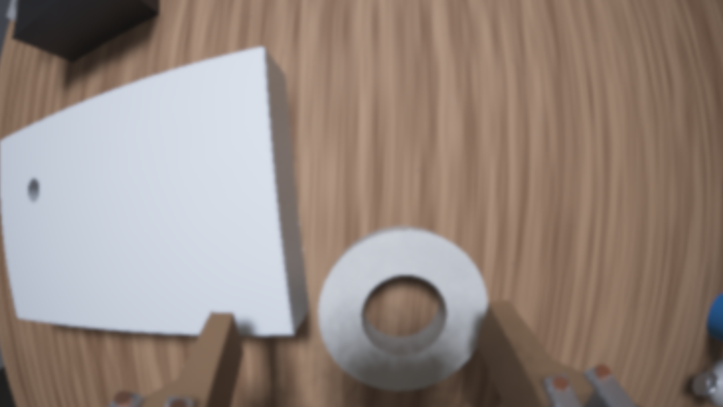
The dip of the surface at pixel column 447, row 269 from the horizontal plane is 0 degrees.
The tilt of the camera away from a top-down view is 2 degrees.
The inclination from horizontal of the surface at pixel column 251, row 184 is 0 degrees.
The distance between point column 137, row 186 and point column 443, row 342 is 13.1 cm.
